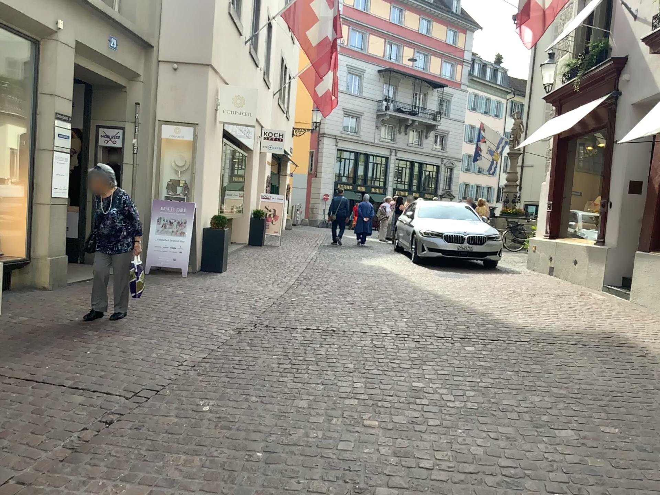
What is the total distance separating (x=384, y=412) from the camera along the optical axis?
3.37 m

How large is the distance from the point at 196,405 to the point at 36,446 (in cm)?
91

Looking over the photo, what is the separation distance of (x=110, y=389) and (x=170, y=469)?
47.2 inches

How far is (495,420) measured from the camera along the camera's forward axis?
10.8 ft

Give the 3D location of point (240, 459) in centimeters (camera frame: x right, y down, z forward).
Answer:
(-42, 105, 273)

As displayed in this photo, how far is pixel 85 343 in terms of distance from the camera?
450 cm

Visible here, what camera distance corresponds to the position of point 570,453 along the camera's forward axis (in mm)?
2869

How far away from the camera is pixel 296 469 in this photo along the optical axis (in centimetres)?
263

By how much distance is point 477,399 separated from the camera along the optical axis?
362 cm

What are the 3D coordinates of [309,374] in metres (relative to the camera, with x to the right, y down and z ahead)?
(-0.11, 0.94, 4.08)

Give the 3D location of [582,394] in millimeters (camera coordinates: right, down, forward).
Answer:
(1762, 1002, 3746)

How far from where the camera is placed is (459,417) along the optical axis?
3312mm

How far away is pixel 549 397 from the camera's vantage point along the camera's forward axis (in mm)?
3680

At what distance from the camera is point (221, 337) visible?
500 centimetres
